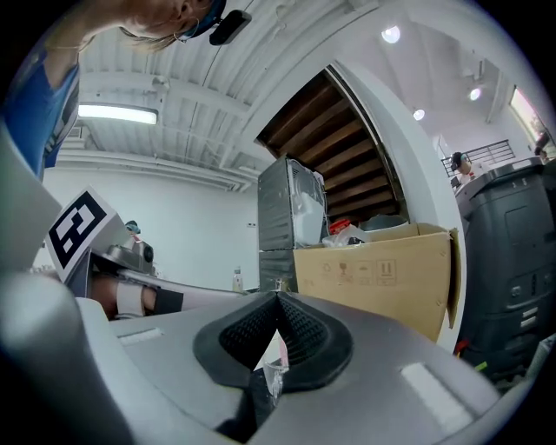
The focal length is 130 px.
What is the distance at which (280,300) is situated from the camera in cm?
9.6

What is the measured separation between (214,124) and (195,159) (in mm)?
920

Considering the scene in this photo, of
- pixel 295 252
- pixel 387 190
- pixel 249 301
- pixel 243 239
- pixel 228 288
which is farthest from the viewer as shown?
pixel 243 239

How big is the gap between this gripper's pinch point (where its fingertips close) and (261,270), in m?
1.22

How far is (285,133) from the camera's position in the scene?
1.61 m

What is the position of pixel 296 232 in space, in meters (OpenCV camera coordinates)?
(0.143, 0.053, 0.983)

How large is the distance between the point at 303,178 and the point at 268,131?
1.18 meters

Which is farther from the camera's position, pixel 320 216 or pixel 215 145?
pixel 215 145

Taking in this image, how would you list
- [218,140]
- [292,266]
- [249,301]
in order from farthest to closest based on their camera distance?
[218,140]
[292,266]
[249,301]

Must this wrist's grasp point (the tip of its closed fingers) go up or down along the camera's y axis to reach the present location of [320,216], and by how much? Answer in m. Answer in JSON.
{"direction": "up", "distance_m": 0.130}

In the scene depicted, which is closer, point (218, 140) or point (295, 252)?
point (295, 252)

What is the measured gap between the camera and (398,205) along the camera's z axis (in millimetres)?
1611

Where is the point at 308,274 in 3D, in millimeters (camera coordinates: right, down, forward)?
(120, 188, 484)

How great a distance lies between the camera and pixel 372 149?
127.1cm

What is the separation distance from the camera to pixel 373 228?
1.02m

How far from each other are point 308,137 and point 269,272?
170.8cm

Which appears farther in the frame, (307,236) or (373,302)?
(307,236)

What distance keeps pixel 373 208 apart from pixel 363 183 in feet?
1.67

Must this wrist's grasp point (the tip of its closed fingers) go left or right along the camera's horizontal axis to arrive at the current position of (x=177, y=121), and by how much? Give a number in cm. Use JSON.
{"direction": "left", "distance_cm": 141.9}

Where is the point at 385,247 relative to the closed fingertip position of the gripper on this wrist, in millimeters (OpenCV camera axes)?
(280, 2, 170)

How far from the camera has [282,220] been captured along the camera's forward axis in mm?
1064

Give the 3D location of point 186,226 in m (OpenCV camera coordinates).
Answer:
(-1.674, 0.016, 2.128)

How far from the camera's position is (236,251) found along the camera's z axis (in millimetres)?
2646

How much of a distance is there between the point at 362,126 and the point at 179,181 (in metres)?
3.08

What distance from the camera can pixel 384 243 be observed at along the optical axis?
0.28 metres

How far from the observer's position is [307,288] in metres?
0.49

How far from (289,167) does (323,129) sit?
88.9cm
